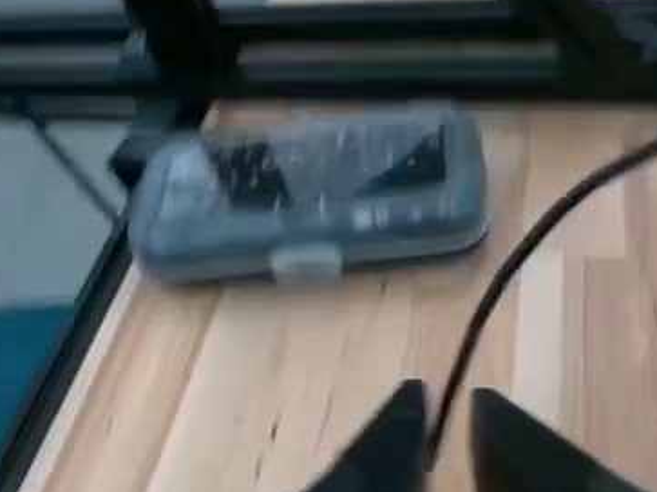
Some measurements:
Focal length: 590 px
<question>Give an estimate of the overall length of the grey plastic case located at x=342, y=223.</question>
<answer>15.5 cm</answer>
